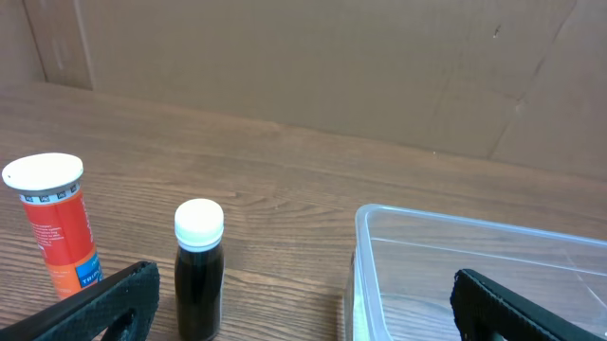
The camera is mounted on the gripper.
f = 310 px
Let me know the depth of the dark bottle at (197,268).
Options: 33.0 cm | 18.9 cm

18.9 cm

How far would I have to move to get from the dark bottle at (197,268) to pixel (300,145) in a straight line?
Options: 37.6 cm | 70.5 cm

37.6 cm

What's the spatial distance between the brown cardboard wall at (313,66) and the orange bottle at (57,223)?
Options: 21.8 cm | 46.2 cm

46.2 cm

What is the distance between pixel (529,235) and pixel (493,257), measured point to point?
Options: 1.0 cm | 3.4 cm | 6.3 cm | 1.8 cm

3.4 cm

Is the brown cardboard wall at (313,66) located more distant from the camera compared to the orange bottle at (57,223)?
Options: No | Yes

Yes

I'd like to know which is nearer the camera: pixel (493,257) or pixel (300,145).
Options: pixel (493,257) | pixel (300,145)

pixel (493,257)

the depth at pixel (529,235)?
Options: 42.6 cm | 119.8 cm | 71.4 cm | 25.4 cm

25.4 cm

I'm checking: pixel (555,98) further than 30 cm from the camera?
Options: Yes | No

Yes

